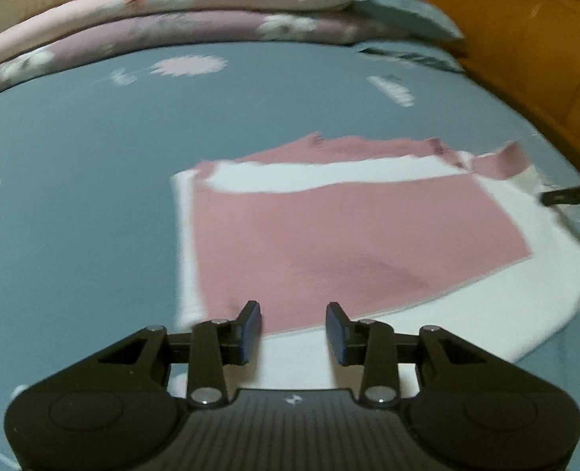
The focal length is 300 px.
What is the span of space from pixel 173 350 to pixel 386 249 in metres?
0.17

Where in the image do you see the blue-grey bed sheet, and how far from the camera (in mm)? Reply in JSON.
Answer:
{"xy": [79, 209], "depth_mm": 220}

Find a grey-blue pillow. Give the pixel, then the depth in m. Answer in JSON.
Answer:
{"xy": [408, 15], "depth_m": 0.660}

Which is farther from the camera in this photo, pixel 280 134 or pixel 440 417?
pixel 280 134

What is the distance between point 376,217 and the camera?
0.768 ft

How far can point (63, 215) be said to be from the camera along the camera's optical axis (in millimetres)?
213

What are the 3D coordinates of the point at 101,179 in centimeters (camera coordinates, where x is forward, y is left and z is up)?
(24.8, 18.7, 5.6)

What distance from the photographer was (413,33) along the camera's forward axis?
0.75 meters

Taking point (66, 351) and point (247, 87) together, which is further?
point (247, 87)

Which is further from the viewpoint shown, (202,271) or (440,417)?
(202,271)

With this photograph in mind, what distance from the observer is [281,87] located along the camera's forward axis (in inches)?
17.02

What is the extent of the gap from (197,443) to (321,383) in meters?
0.13

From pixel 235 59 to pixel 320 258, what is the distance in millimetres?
511

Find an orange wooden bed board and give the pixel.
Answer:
[543,50]

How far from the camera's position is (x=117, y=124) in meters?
0.32

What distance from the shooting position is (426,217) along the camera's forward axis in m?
0.24

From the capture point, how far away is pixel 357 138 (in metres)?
0.34

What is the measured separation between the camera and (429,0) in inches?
33.93

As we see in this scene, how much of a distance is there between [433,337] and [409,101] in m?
0.51

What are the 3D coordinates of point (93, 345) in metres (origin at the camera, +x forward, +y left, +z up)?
(0.149, 0.125, -0.069)
